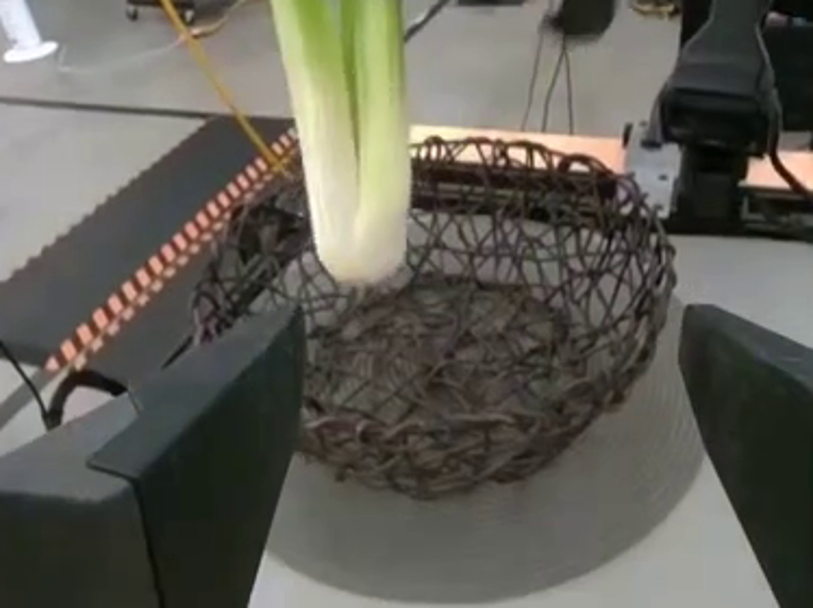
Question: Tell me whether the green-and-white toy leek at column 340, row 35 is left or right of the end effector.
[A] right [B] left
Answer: [B] left

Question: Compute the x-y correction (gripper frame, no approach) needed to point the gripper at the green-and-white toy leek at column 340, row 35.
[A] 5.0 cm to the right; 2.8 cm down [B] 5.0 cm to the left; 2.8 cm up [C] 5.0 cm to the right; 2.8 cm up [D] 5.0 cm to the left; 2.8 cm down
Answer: [B] 5.0 cm to the left; 2.8 cm up

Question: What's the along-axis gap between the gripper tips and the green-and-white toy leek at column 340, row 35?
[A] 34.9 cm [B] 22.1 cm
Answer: [B] 22.1 cm

